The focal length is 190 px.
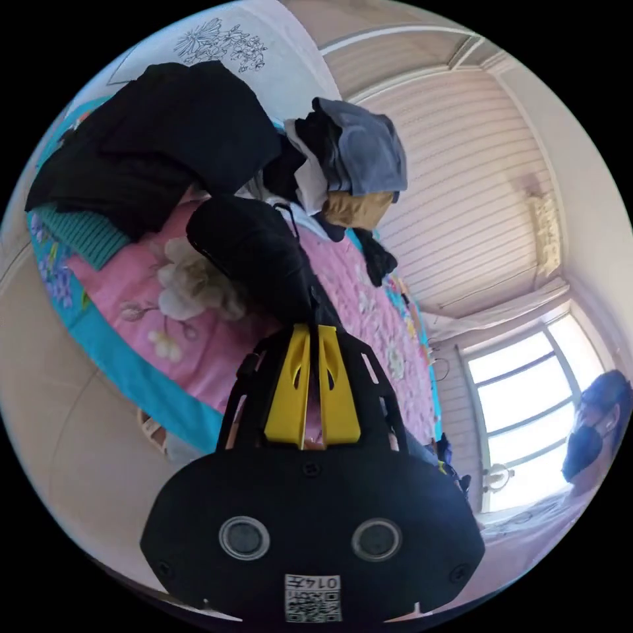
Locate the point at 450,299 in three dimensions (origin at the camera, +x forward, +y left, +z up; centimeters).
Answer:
(206.4, -172.0, 30.8)

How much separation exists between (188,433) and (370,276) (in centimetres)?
83.8

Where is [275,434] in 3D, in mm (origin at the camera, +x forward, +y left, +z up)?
(60, 16, -41)

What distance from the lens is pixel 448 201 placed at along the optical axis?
138.5cm

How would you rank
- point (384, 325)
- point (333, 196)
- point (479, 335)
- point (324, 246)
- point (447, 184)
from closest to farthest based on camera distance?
point (333, 196)
point (324, 246)
point (384, 325)
point (447, 184)
point (479, 335)

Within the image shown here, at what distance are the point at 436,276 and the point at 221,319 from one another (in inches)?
94.16

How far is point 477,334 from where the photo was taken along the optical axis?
1887 millimetres

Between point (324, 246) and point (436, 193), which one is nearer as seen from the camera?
point (324, 246)

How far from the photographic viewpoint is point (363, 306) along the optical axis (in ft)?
2.089

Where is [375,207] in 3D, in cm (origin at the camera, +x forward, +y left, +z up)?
(38.8, -13.8, 28.1)

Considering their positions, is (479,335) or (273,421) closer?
(273,421)

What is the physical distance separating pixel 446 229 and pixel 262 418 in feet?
7.611

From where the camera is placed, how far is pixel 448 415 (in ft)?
5.109

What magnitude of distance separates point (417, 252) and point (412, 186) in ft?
2.434

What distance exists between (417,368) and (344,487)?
3.769 feet

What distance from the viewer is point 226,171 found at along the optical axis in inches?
6.82

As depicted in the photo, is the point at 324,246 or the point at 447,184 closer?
the point at 324,246

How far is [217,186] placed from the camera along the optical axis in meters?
0.183

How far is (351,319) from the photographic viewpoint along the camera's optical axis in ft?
1.635

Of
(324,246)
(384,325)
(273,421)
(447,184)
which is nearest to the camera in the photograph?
(273,421)

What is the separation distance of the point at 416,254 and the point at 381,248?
3.727 feet

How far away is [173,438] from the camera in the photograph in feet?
0.549

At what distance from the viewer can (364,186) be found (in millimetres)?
298
